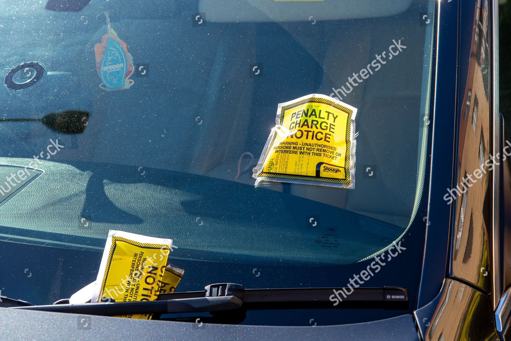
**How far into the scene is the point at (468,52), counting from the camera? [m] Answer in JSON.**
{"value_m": 1.28}

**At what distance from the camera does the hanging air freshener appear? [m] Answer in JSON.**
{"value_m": 1.43}

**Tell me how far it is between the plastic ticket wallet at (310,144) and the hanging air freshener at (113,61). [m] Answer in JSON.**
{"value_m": 0.43}

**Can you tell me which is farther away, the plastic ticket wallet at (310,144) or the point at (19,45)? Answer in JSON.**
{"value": "point at (19,45)"}

